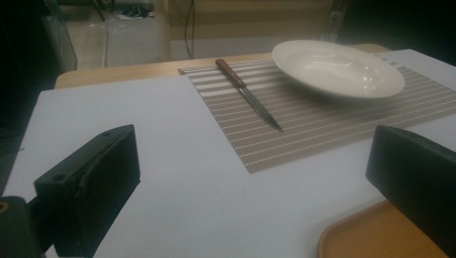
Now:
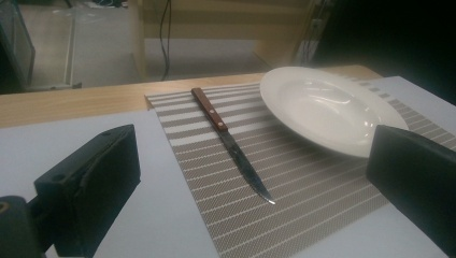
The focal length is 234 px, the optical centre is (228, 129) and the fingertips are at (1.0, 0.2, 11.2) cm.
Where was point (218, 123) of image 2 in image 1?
[237, 81]
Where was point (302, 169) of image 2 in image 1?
[309, 111]
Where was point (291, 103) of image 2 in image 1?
[300, 66]
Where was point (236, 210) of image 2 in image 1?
[252, 133]
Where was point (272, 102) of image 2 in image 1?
[283, 64]
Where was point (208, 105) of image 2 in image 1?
[230, 70]
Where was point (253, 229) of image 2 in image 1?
[265, 144]
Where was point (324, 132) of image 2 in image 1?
[328, 85]
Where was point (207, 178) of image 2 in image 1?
[229, 115]
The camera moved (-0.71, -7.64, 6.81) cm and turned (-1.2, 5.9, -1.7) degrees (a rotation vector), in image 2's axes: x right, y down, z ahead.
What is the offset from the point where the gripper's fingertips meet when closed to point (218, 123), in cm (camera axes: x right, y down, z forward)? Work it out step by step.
Match in image 1: (237, 81)
Lens distortion: small
Corrected for the turn = (237, 81) rotated by (1.2, -5.9, 1.7) degrees = (214, 76)
Shift in y = 76 - 123 = -47 px
Pixels from centre = 76 - 129 = -53 px
Depth = (focal length * move down - pixels from centre * move ahead) / shift = (234 * (-7.64) - (-53) * 6.81) / (-47) = (-1787.76 - (-360.93)) / (-47) = -1426.83 / (-47) = 30.4 cm
Right of the camera = (x - centre x) * depth / focal length = (218 - 228) * 30.4 / 234 = -1.3 cm
Down from the camera = (y - centre y) * depth / focal length = (123 - 129) * 30.4 / 234 = -0.8 cm
Offset = (right, down, depth) - fingertips = (-1.3, -0.8, 30.4) - (1.0, 0.2, 11.2) = (-2.3, -1.0, 19.2) cm
Would closing now pinch that exact spot? no
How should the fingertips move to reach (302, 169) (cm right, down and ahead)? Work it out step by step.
Match in image 1: (309, 111)
Lens distortion: small
Corrected for the turn = (309, 111) rotated by (1.2, -5.9, 1.7) degrees = (284, 109)
Shift in y = 109 - 169 = -60 px
Pixels from centre = 109 - 129 = -20 px
Depth = (focal length * move down - pixels from centre * move ahead) / shift = (234 * (-7.64) - (-20) * 6.81) / (-60) = (-1787.76 - (-136.2)) / (-60) = -1651.56 / (-60) = 27.5 cm
Right of the camera = (x - centre x) * depth / focal length = (302 - 228) * 27.5 / 234 = 8.7 cm
Down from the camera = (y - centre y) * depth / focal length = (169 - 129) * 27.5 / 234 = 4.7 cm
Offset = (right, down, depth) - fingertips = (8.7, 4.7, 27.5) - (1.0, 0.2, 11.2) = (7.7, 4.5, 16.3) cm
Would closing now pinch that exact spot? no
